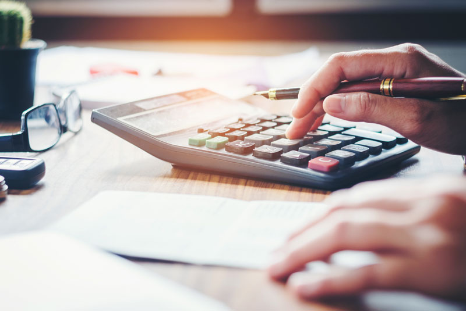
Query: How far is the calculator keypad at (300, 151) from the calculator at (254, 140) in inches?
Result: 1.2 inches.
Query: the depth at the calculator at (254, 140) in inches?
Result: 16.5 inches.
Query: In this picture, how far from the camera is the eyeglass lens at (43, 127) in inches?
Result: 19.3 inches.
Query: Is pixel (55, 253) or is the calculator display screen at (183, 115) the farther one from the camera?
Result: The calculator display screen at (183, 115).
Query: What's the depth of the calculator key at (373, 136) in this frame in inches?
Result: 17.0 inches.
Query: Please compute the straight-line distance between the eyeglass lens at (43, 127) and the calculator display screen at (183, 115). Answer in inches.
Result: 4.0 inches.
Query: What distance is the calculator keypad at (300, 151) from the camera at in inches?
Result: 15.9 inches.
